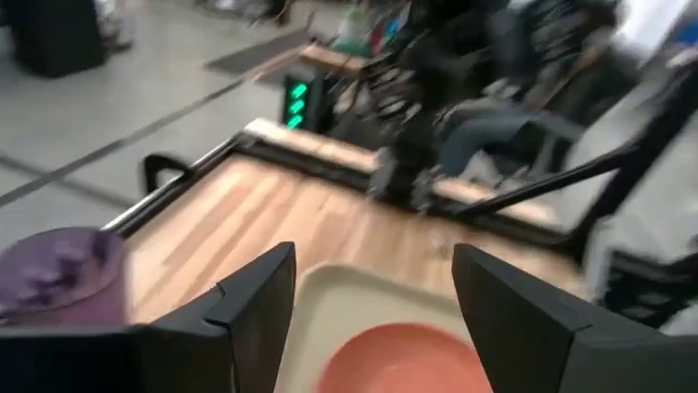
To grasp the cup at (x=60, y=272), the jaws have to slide left.
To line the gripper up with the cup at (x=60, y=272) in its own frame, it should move 26.2 centimetres left and 10.7 centimetres down.
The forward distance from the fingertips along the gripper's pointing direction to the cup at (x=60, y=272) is 16.5 centimetres.
